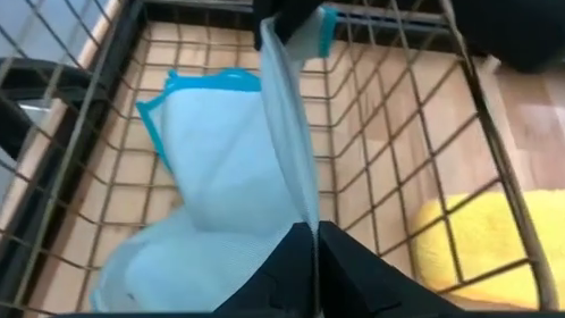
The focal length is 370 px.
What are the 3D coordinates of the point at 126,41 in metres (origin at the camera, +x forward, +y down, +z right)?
(0.301, -0.096, -0.127)

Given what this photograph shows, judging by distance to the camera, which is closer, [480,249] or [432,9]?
[480,249]

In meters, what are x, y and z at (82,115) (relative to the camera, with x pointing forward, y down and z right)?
(0.246, -0.029, -0.135)

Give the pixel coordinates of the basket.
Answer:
(428, 137)

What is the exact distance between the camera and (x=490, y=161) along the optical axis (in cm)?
27.5

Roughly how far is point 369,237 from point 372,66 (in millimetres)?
156

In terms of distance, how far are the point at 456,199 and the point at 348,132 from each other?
89 millimetres

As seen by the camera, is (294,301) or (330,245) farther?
(330,245)

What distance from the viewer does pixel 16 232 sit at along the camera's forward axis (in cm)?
20.5

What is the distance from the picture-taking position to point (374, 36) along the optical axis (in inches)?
13.03

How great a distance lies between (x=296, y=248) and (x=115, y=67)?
0.850 feet

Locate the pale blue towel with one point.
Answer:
[218, 183]

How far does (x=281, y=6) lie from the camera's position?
7.05 inches

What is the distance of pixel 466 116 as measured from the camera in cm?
29.7

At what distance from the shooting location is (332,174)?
26.0 centimetres

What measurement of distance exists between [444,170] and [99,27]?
0.964 ft

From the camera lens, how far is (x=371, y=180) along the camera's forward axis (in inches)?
10.25

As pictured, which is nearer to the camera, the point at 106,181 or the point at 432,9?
the point at 106,181

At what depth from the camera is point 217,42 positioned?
12.71 inches
